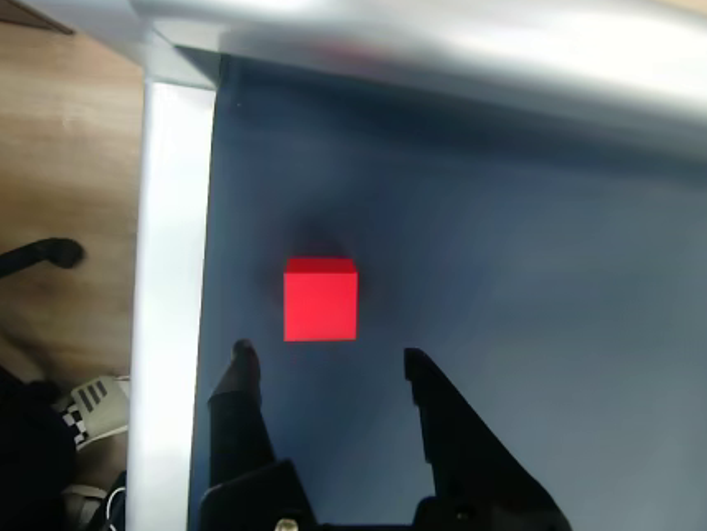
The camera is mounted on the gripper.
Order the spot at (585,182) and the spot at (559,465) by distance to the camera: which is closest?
The closer one is the spot at (585,182).

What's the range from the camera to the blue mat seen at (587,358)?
About 218 mm.

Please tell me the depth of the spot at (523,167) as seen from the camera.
It's roughly 190 mm from the lens.

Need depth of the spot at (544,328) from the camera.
About 212 mm from the camera.

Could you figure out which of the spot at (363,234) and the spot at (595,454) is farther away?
That would be the spot at (595,454).

